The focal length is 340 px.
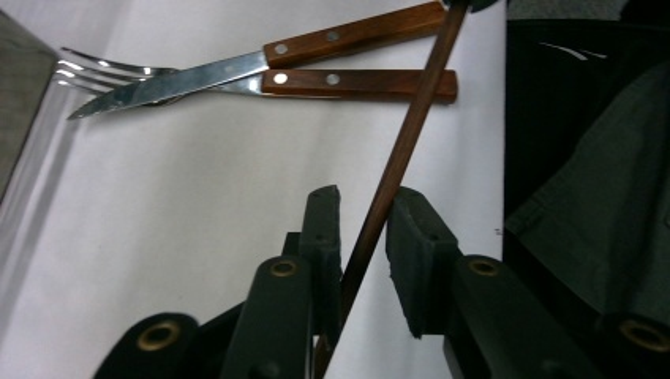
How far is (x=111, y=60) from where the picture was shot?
7.71 inches

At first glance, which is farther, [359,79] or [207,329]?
[359,79]

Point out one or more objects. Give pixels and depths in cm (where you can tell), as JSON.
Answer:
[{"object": "fork", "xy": [95, 67], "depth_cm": 19.4}, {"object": "knife", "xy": [261, 67], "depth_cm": 17.8}, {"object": "chopstick", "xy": [395, 158]}]

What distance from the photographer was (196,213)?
16.9 cm

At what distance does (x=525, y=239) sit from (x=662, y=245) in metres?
0.067

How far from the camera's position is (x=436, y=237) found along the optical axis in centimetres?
7.5

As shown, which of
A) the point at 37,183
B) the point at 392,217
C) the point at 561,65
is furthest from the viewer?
the point at 561,65

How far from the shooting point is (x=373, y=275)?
6.10 inches

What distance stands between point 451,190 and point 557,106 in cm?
12.6

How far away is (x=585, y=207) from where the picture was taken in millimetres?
208

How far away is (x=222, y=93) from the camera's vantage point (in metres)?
0.185

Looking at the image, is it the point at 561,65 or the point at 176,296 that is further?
the point at 561,65

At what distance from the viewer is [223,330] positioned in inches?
2.56

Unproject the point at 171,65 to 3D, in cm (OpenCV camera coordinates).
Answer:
(-9.2, -7.0, 19.2)

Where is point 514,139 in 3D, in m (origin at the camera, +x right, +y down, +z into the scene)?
(0.118, -0.033, 0.224)

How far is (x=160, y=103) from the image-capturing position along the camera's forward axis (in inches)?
7.23

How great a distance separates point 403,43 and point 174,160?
136mm

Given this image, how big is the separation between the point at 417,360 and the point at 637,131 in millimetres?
205
